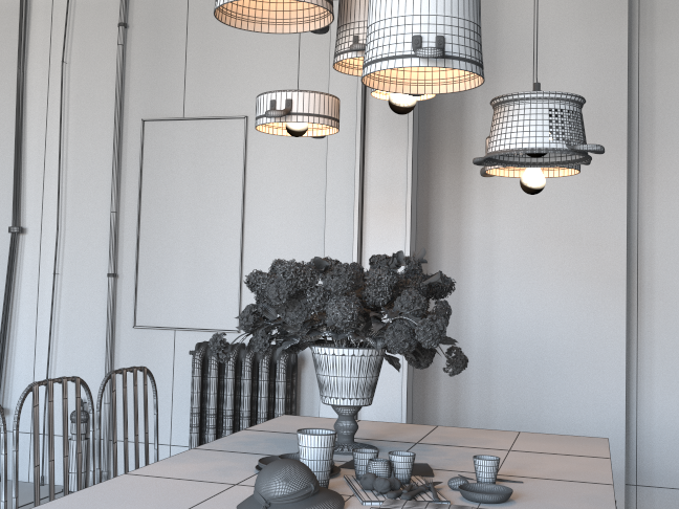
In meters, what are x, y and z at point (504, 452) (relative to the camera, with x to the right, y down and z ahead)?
(0.52, 0.63, 3.01)

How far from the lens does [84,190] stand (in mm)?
5989

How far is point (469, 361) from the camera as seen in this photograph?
513cm

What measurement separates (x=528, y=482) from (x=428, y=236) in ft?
9.06

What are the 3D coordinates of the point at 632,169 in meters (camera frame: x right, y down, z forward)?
(1.59, -0.47, 5.11)

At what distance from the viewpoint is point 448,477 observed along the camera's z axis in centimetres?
258

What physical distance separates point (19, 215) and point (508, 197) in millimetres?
3214

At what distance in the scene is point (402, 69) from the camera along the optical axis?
2498 mm

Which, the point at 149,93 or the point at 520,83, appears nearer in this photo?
the point at 520,83

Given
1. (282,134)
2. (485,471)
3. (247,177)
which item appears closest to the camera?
(485,471)

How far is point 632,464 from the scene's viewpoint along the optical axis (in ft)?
16.6

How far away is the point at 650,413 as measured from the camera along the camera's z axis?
5037 millimetres

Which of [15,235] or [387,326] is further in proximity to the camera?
[15,235]

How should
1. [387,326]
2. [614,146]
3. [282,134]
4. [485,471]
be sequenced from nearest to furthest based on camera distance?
1. [485,471]
2. [387,326]
3. [282,134]
4. [614,146]

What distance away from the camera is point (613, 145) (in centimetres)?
498

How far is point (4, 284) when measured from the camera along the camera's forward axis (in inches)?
241

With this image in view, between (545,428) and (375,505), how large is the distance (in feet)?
9.83

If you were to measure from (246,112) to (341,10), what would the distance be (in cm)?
242

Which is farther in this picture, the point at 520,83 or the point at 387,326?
the point at 520,83

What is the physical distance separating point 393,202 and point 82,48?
2.57 m

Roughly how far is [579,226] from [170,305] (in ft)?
8.23

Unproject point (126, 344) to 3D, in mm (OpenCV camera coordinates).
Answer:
(-1351, 567, 5859)

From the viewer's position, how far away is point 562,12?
508cm
